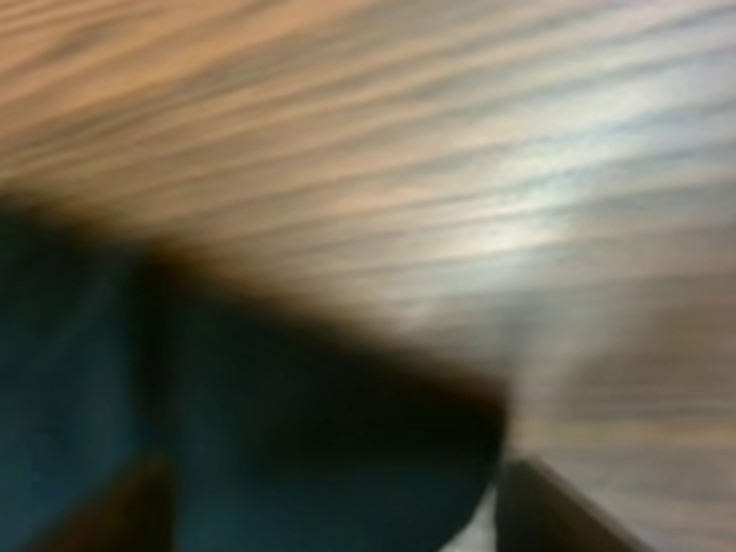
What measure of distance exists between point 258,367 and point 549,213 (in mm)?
88

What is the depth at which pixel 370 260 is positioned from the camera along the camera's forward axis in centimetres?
18.2

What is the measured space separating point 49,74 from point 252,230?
3.56 inches

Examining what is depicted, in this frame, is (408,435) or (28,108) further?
(28,108)

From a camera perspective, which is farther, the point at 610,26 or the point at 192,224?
the point at 192,224

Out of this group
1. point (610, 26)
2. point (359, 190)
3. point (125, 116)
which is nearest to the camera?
point (610, 26)

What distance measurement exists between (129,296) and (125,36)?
80 mm

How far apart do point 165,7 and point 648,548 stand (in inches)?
7.61

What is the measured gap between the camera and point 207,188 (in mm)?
197

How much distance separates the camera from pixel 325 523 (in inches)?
7.10

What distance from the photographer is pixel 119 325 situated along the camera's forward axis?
20.2 centimetres

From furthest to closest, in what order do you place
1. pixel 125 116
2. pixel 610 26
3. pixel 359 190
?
1. pixel 125 116
2. pixel 359 190
3. pixel 610 26

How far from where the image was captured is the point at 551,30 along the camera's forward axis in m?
0.16

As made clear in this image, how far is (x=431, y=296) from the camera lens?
177mm

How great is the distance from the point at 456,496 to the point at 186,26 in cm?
15.1

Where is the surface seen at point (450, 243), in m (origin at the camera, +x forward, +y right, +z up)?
(0.175, 0.021, 0.008)

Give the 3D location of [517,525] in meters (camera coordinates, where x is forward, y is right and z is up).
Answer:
(0.087, 0.018, -0.031)

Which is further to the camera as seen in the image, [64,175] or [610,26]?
[64,175]

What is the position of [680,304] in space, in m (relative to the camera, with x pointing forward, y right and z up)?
(0.158, 0.070, -0.006)

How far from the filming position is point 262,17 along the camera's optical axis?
18.8 cm

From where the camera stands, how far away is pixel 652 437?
0.16 meters

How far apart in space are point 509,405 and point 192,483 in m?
0.09

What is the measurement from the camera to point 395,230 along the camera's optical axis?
179 mm
